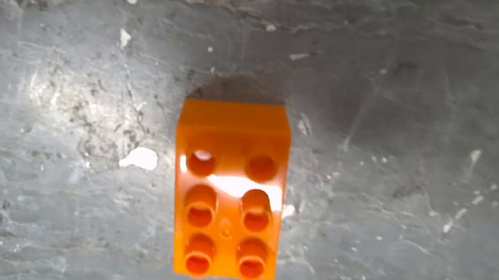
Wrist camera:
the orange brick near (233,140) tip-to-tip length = 49 millimetres
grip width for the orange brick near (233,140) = 30 millimetres
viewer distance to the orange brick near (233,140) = 107 millimetres
